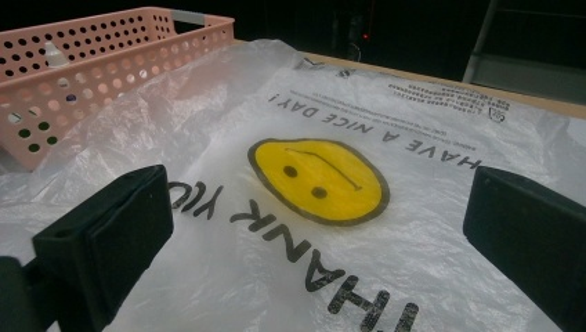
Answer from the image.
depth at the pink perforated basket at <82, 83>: 27.6 cm
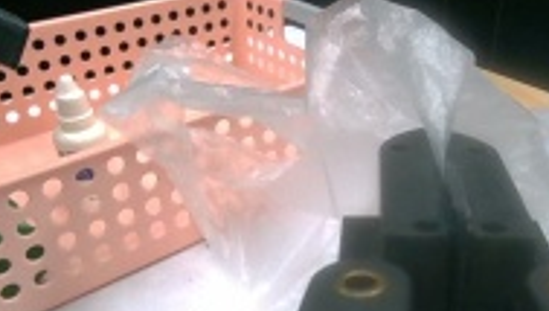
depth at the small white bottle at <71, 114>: 38.4 cm
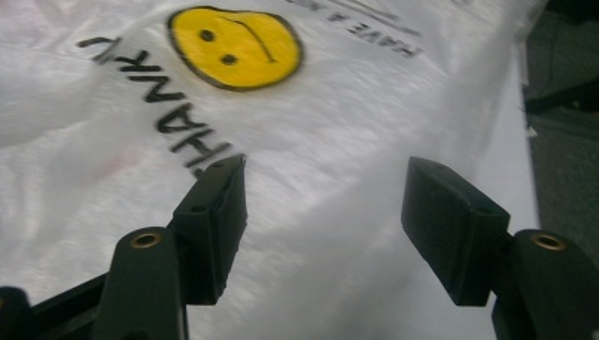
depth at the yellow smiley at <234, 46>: 24.2 cm
